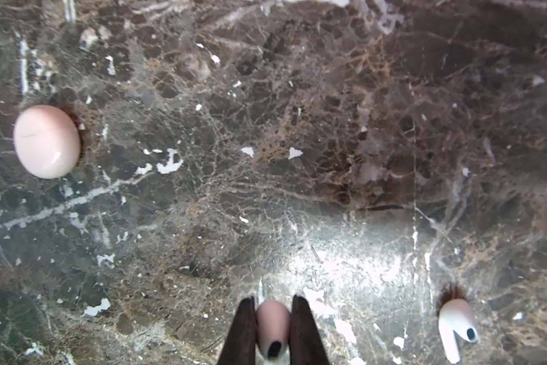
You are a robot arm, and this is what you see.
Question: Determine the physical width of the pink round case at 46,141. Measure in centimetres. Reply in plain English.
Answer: Side to side, the width of the pink round case at 46,141 is about 4.9 cm.

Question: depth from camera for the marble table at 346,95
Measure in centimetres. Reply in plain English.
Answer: The range from the camera to the marble table at 346,95 is 14.0 cm.

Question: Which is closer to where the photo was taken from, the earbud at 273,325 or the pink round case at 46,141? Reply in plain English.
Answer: In the comparison between the earbud at 273,325 and the pink round case at 46,141, the closer to the camera is the earbud.

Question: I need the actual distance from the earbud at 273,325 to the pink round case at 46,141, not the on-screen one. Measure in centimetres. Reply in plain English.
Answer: The real-world distance between the earbud at 273,325 and the pink round case at 46,141 is approximately 19.7 cm.

